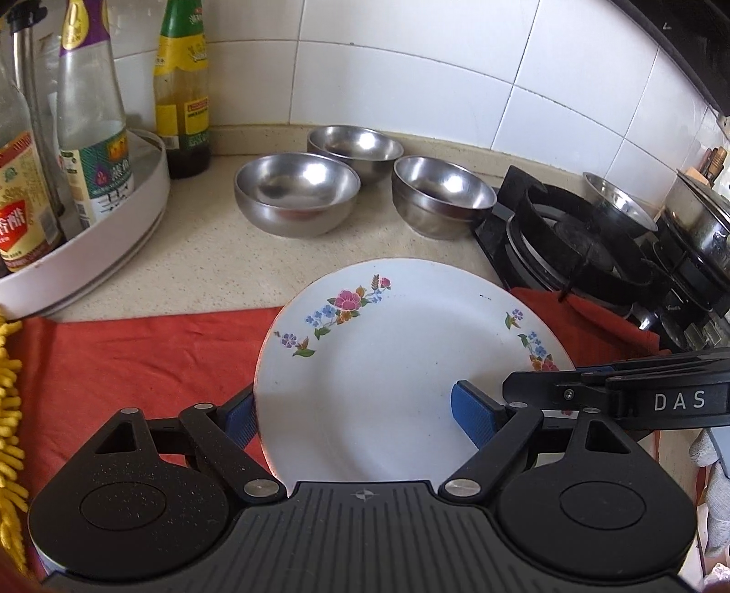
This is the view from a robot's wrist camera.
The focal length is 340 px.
Depth reading at pixel 632,473 in m? Just the number.

0.052

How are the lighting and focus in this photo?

Bright enough and mostly in focus.

closer to camera: pixel 233,386 or pixel 534,536?

pixel 534,536

Quick one: the red cloth located at 137,361 nearer the lens than pixel 459,178? (yes/no)

Yes.

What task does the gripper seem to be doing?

It seems to be handling a white plate with a floral pattern at a kitchen counter.

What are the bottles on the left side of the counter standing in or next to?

Two of the bottles stand in a round white tray, and a green and yellow one stands next to it.

the depth at pixel 403,139 in m? Just the number.

0.451

